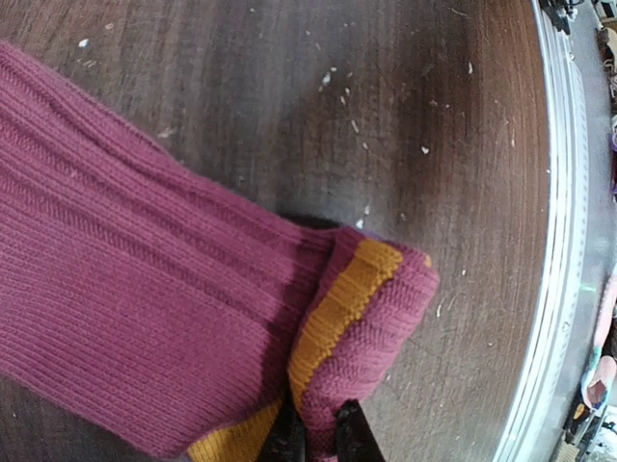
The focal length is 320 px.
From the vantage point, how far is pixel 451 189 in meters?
0.132

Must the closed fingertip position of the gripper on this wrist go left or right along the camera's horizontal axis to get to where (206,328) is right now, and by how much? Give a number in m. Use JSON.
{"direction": "left", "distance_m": 0.029}

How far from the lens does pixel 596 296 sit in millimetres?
350

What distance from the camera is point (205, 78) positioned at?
0.076 m

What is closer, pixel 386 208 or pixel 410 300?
pixel 410 300

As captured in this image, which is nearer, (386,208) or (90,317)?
(90,317)

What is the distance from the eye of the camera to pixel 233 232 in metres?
0.079

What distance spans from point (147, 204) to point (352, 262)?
5.2 centimetres

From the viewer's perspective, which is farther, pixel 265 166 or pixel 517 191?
pixel 517 191

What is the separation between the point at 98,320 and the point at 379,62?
0.120 metres

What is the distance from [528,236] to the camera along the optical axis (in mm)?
183

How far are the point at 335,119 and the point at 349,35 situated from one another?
0.034 m

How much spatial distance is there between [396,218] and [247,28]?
0.082m

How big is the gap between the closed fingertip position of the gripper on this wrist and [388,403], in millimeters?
47

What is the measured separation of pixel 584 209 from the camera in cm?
26.1

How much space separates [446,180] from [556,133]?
174 mm

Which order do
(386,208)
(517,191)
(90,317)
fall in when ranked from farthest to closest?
(517,191) → (386,208) → (90,317)

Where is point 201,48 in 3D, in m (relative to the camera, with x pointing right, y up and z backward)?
(-0.031, 0.052, -0.074)

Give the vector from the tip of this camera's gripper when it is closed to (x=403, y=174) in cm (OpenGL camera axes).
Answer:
(3.1, 7.7, -2.3)

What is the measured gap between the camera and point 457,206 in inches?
5.31

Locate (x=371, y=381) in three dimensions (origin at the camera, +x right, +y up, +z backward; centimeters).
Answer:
(1.5, -3.8, -8.1)

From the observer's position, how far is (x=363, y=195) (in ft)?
0.350

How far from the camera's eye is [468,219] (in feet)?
0.462

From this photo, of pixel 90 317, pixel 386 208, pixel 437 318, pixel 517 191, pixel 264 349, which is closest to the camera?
pixel 90 317

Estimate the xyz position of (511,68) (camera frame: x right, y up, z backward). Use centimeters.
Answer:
(12.4, 11.0, -16.1)

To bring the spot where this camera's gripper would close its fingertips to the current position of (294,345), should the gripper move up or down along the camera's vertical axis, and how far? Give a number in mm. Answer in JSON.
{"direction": "up", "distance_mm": 25}

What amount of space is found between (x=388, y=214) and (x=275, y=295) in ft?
0.173
